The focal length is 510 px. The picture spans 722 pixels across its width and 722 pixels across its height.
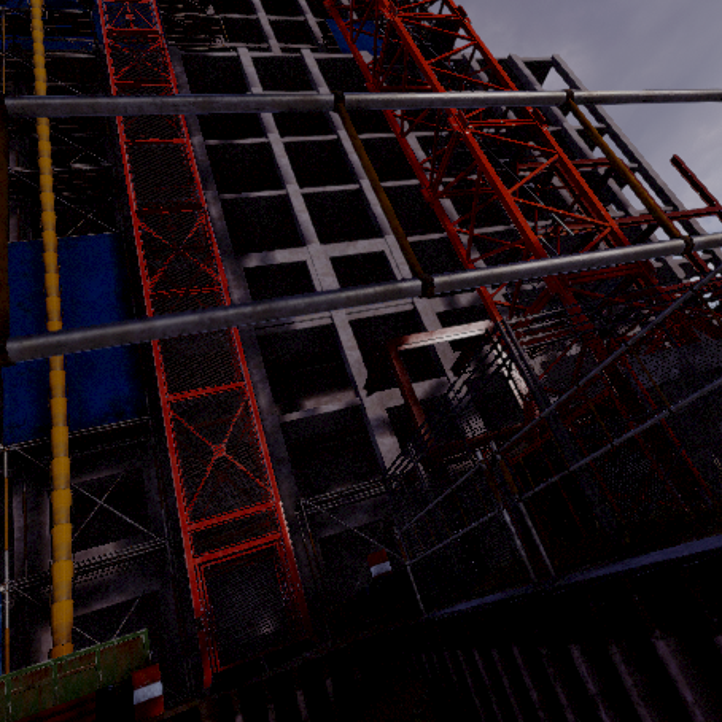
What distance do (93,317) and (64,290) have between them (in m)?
1.58

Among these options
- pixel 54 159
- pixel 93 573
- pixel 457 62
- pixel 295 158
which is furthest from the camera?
pixel 457 62

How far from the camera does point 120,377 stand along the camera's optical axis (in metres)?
17.1

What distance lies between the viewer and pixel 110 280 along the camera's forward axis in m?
18.9

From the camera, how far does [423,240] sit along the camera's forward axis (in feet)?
85.4

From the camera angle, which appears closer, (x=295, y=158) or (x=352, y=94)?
(x=352, y=94)

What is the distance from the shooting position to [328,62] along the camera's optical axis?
32856mm

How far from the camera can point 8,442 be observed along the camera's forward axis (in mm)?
15522

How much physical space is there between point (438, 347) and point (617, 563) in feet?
59.6

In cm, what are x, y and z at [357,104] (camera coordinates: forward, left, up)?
(108, 1, 56)

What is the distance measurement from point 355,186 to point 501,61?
19.7 m

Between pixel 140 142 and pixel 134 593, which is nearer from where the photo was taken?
pixel 134 593

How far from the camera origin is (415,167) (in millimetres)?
14808

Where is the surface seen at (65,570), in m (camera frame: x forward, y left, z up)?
(13.24, 7.43, -5.25)

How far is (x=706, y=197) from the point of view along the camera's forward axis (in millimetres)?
25831

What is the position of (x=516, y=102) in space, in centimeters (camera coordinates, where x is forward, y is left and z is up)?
(121, -38, 63)

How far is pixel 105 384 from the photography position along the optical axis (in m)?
17.0

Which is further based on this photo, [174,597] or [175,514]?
[175,514]

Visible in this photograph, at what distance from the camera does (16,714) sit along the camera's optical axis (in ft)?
34.4

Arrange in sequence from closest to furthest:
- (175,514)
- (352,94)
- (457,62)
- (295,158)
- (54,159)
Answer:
(352,94)
(175,514)
(54,159)
(295,158)
(457,62)

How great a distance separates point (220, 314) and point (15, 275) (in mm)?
21463

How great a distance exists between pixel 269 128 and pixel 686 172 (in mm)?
22612

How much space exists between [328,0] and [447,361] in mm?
14853
